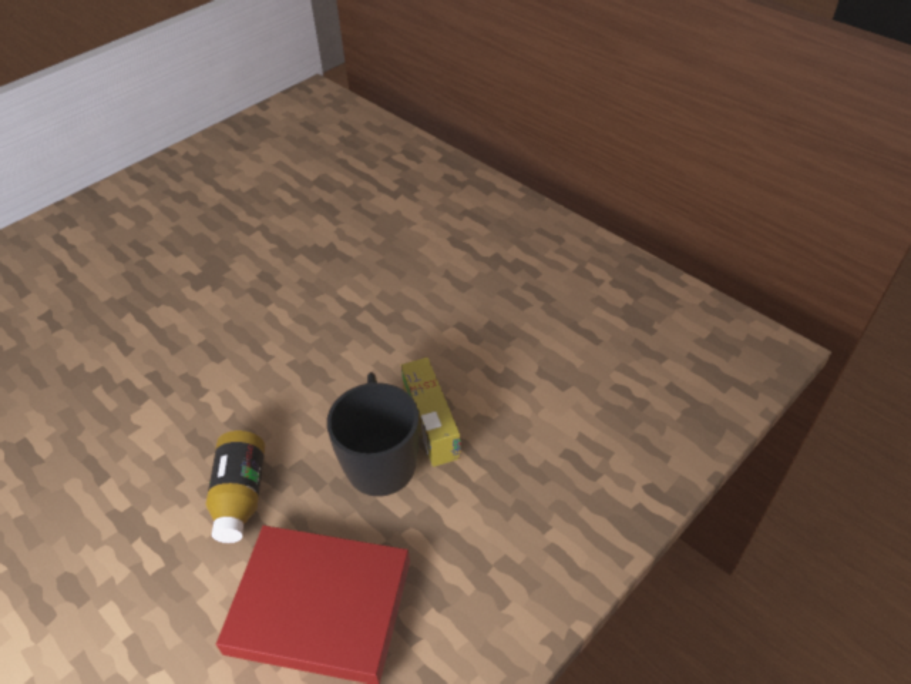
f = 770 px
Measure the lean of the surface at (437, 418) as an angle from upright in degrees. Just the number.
90

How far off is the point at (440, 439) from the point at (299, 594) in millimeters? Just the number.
216

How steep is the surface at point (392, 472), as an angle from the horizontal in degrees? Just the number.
85

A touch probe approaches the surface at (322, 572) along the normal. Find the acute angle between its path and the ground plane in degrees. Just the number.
90

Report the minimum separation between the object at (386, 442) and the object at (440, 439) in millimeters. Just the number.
9

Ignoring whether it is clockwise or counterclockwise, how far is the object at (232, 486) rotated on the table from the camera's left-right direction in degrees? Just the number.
87

